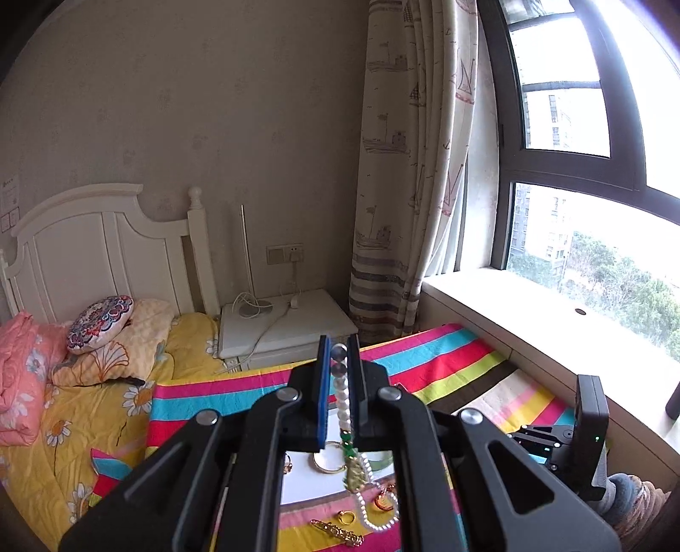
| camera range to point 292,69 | 89 centimeters |
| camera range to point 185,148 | 88 centimeters |
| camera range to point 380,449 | 7 centimeters |
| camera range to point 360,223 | 102 centimeters |
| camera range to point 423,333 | 68 centimeters |
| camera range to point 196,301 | 110 centimeters |
